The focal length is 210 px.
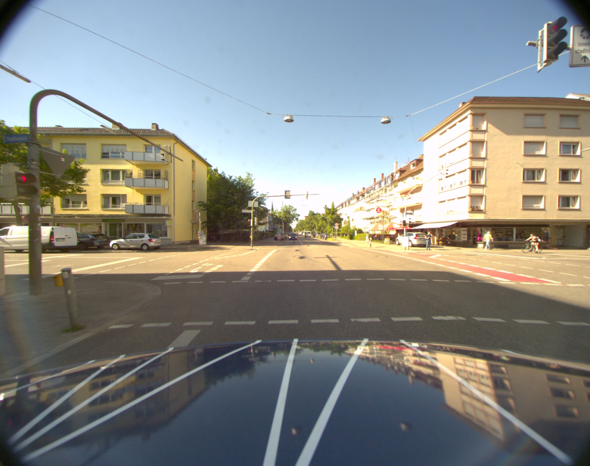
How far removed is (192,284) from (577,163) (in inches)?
1438

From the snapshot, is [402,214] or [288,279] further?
[402,214]

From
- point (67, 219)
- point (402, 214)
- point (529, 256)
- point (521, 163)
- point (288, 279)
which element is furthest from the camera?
point (402, 214)

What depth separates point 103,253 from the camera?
52.0 feet

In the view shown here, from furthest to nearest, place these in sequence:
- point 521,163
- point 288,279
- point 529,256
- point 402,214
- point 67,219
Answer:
point 402,214
point 67,219
point 521,163
point 529,256
point 288,279

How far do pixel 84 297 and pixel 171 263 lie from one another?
577 centimetres

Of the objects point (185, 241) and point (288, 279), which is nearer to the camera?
point (288, 279)

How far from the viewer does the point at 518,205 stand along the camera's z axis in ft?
69.6

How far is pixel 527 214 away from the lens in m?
21.3

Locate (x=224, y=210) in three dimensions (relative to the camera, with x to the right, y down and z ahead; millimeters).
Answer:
(-9298, -3235, 26868)

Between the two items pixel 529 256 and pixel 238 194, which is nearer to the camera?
pixel 529 256

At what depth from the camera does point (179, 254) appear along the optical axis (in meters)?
15.3

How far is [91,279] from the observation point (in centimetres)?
772

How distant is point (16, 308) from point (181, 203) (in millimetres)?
22474

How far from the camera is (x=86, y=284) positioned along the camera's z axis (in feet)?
23.2

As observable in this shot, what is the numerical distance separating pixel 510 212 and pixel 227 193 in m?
32.4

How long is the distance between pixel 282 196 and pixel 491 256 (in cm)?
1800

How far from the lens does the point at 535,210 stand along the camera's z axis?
69.8 ft

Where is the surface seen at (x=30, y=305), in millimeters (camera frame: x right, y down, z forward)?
(-5949, 1583, 4644)

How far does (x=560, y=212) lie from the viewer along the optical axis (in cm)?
2134

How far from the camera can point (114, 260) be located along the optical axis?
464 inches

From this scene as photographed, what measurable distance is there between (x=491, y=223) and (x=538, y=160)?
7995 millimetres

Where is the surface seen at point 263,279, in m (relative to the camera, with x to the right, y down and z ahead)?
(-1.15, 1.53, 7.22)
